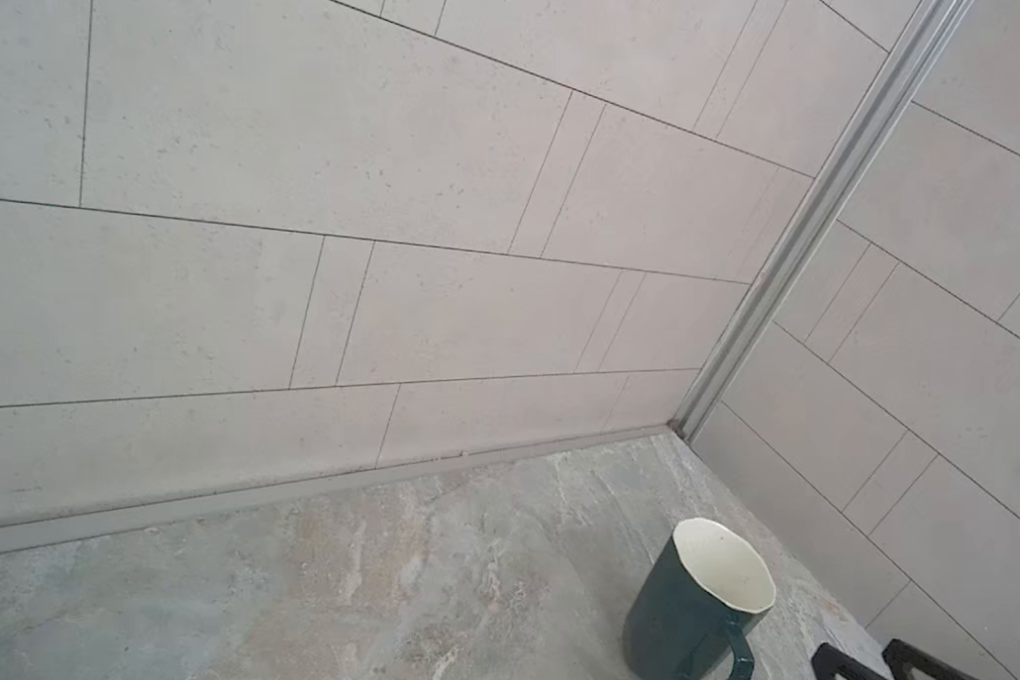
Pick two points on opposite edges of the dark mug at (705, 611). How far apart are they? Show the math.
Real size ~ 8.3 cm
Edges: (640, 591), (753, 626)
Apparent size = sqrt((753 - 640)**2 + (626 - 591)**2) = 118 px
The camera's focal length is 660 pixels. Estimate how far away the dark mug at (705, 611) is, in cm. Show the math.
Distance = focal length * real size / apparent size = 660 * 8.3 / 118 = 46.4 cm
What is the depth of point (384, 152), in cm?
44.1
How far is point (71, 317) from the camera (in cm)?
38.5
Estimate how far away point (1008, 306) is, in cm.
66.7
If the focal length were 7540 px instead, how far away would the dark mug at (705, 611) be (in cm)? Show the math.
Distance = focal length * real size / apparent size = 7540 * 8.3 / 118 = 530.4 cm
